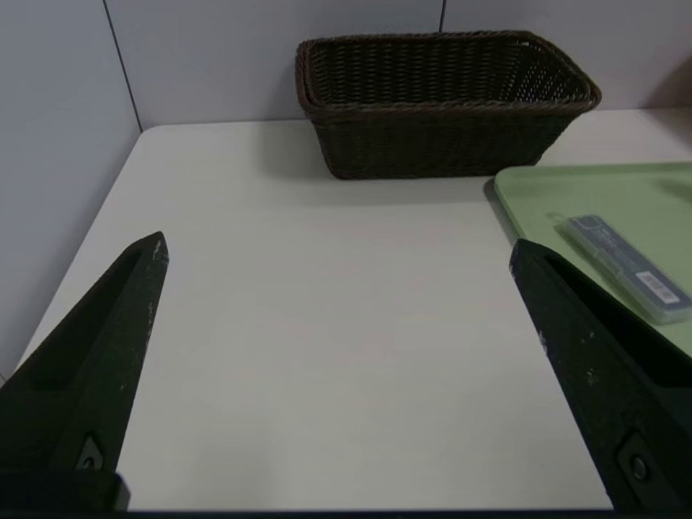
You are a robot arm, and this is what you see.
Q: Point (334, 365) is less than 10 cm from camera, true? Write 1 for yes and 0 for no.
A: 0
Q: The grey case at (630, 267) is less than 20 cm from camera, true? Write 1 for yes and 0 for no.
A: 0
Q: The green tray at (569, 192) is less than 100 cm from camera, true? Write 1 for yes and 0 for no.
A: 1
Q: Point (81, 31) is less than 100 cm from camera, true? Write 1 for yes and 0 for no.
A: 1
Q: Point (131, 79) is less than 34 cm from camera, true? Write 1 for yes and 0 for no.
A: 0
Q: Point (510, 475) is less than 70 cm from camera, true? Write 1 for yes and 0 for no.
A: 1
